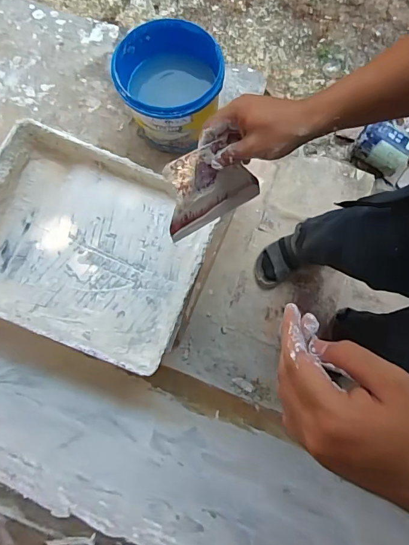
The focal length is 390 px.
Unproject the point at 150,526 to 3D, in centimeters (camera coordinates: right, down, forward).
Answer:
(-4.4, 21.5, 40.6)

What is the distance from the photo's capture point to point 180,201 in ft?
1.361

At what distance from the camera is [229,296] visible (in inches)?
45.89

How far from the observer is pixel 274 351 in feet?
3.733

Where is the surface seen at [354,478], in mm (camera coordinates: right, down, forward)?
(88, 111, 243)

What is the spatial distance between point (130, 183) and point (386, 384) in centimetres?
52.0

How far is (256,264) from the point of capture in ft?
3.838

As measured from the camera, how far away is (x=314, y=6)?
4.666ft

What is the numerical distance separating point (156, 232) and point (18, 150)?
258mm

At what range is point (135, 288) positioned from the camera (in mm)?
626

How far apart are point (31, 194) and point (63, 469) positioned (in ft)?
1.387

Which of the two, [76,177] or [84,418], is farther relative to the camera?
[76,177]

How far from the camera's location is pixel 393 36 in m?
1.395

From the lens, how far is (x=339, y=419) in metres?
0.222

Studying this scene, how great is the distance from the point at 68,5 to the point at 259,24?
0.785 meters

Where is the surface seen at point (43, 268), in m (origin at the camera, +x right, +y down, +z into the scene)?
(-0.243, -0.021, 0.631)

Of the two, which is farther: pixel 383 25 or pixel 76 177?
pixel 383 25

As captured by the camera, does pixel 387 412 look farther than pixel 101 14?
No

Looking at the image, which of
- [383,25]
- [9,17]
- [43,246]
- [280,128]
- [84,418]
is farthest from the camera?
[383,25]

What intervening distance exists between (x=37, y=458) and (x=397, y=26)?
5.960 ft

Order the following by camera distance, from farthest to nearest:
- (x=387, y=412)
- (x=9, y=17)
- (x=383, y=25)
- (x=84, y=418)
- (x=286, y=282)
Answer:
(x=383, y=25) → (x=286, y=282) → (x=9, y=17) → (x=84, y=418) → (x=387, y=412)

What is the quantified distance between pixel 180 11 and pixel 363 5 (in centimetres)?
77.3

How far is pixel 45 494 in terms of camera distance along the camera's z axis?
394 mm
